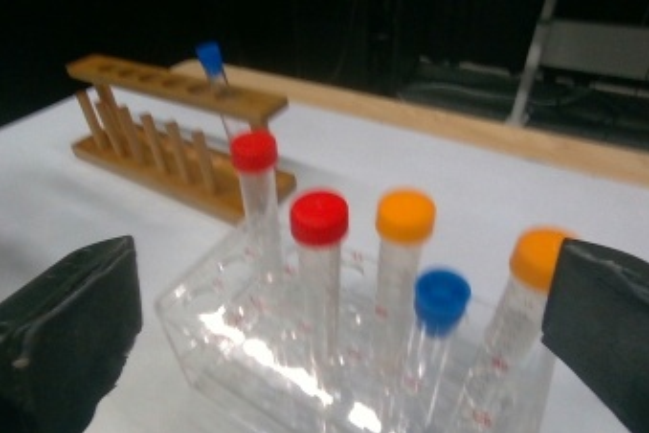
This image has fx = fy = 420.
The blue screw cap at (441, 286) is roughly 1.4 cm across.
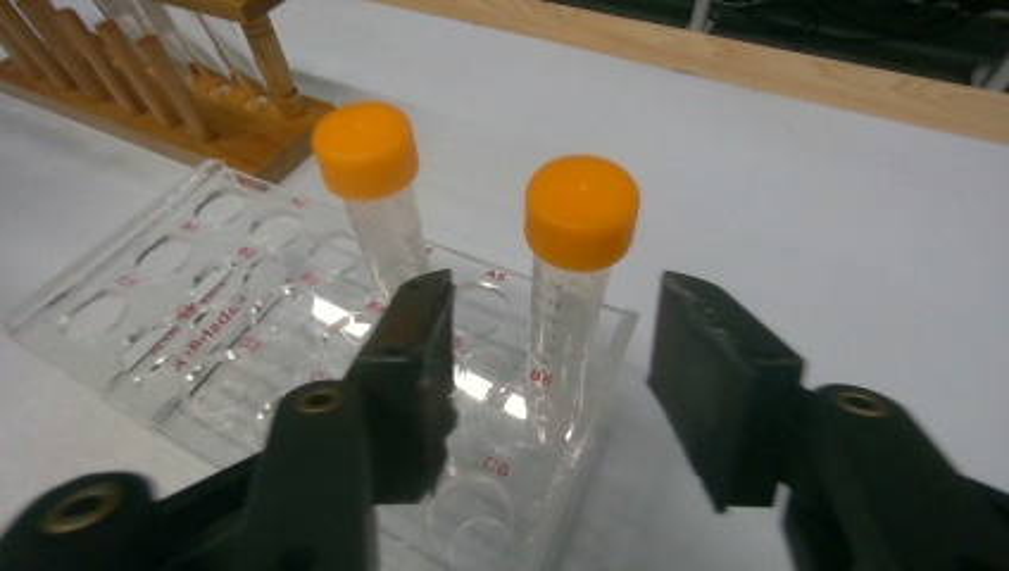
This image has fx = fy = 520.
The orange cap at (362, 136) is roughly 1.9 cm across.
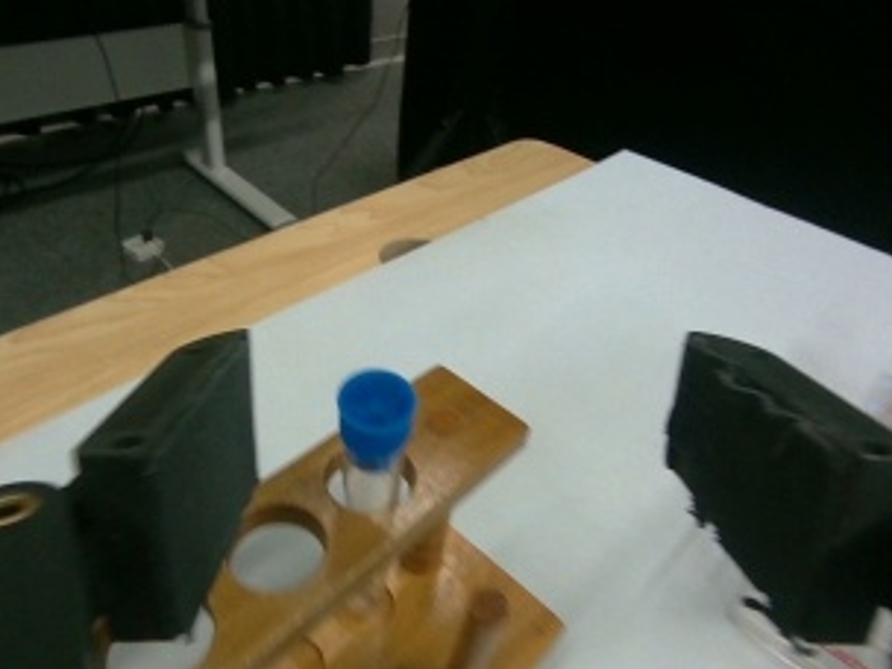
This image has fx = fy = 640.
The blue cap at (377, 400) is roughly 1.4 cm across.
